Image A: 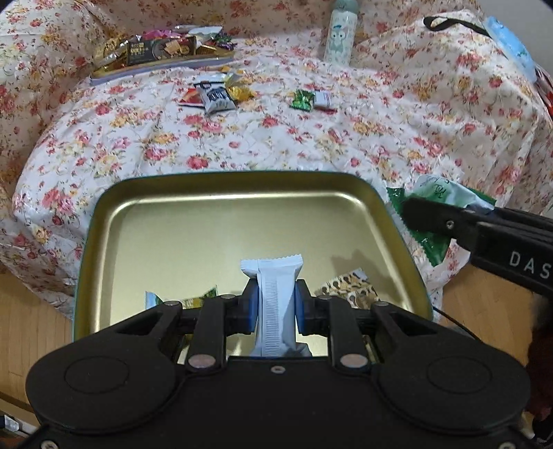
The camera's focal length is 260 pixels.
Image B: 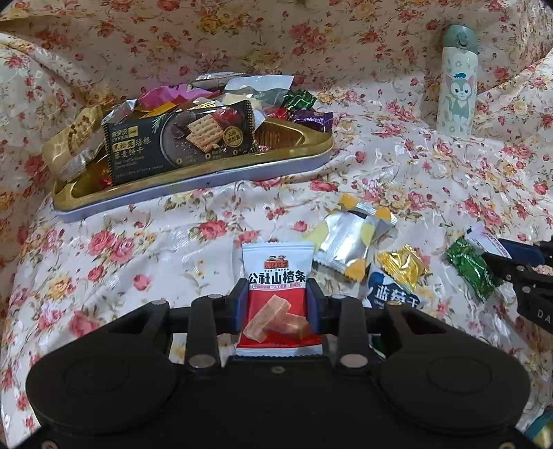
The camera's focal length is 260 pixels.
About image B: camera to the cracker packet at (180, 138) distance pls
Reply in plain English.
Seen from the camera, the cracker packet at (180, 138) lies at a depth of 200 millimeters.
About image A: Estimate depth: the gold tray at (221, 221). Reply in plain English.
From where the picture was taken, the gold tray at (221, 221) is about 264 millimeters away.
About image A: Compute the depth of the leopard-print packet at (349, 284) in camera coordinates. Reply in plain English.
The camera is separated from the leopard-print packet at (349, 284) by 230 millimeters.
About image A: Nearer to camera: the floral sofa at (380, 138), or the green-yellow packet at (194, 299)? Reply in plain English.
In the depth comparison of the floral sofa at (380, 138) and the green-yellow packet at (194, 299), the closer one is the green-yellow packet.
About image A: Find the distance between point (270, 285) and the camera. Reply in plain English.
Point (270, 285) appears at a camera distance of 132 millimeters.
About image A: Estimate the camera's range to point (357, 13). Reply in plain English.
Along the camera's viewing axis, point (357, 13) is 440 millimeters out.
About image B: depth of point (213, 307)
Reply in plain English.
The distance between the lens and point (213, 307) is 97 millimeters.
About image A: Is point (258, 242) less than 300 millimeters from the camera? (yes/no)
yes
